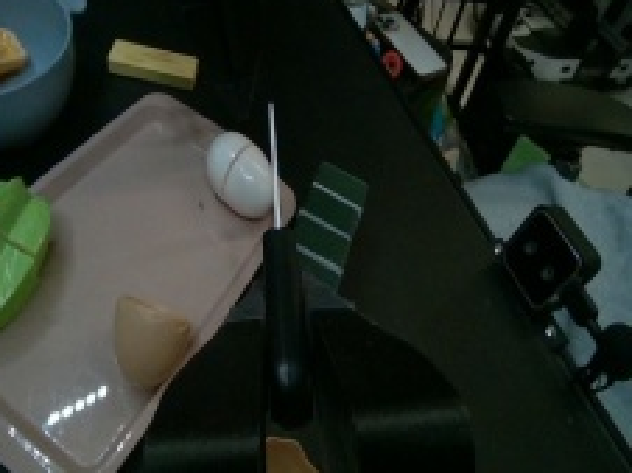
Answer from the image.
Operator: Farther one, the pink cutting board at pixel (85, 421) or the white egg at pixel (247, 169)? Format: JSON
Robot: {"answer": "white egg"}
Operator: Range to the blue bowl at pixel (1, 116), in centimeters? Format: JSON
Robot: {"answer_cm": 32.8}
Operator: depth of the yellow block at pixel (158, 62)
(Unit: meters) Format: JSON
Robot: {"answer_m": 0.448}
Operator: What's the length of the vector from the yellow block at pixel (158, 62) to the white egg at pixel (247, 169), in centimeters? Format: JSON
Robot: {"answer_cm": 17.0}
